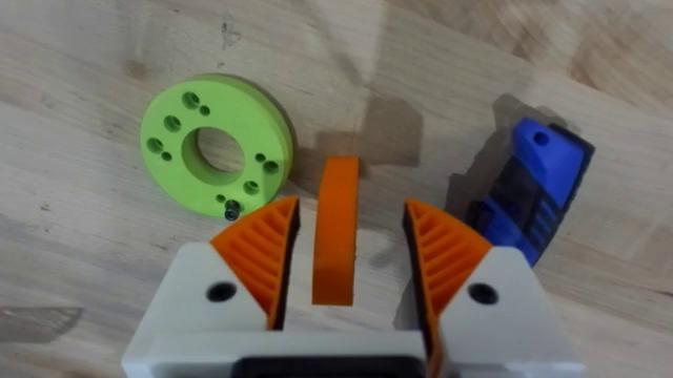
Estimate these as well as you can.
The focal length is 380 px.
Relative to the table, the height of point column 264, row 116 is nineteen millimetres.
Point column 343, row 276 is ninety-four millimetres above the table.
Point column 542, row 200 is thirty-six millimetres above the table.
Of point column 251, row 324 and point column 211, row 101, point column 211, row 101 is lower.
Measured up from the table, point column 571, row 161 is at thirty-four millimetres.
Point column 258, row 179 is twenty millimetres above the table.
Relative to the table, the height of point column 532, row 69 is zero millimetres.
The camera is two hundred twenty-five millimetres above the table.
